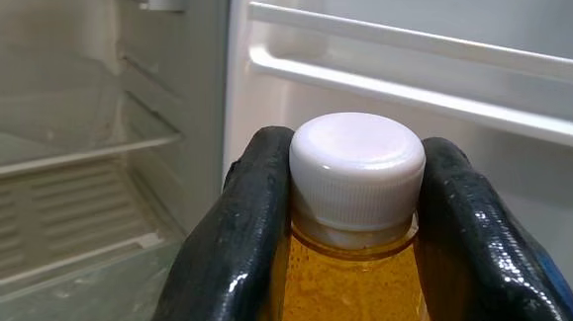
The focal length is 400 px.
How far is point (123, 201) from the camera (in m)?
0.682
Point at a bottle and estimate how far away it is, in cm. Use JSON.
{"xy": [354, 320], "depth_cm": 8.7}
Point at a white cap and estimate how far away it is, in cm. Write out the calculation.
Pixel: (357, 163)
Edge pixels: (293, 181), (421, 181)
Size in pixels = 421 − 293 = 128 px
Physical size ≈ 2.6 cm
Depth = focal length × physical size ÷ size in pixels = 400 × 2.6 ÷ 128 = 8.1 cm
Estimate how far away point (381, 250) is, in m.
0.081
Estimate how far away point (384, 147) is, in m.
0.082
